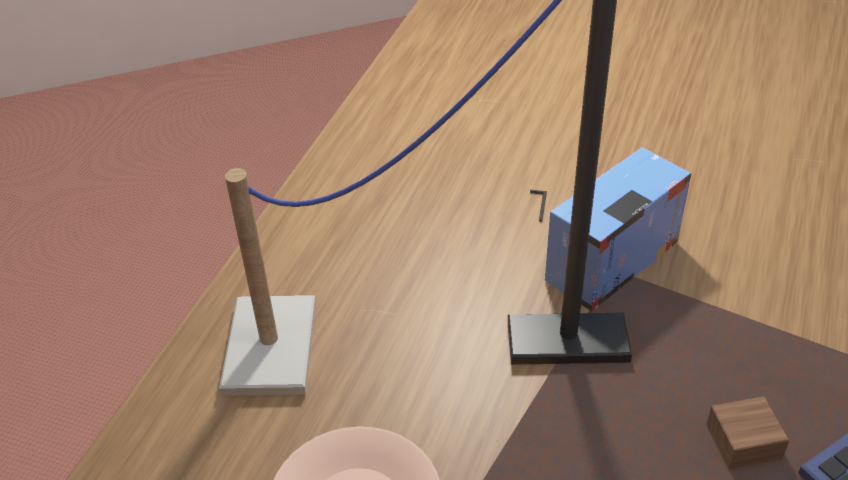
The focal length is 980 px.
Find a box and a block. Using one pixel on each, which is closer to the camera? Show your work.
Box: at (622, 225), depth: about 93.1 cm
Block: at (747, 432), depth: about 83.3 cm
Compare the depths: 83.3 < 93.1
Closer to the camera: block
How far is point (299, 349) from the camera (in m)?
0.93
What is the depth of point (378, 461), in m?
0.85
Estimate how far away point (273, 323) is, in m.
0.93
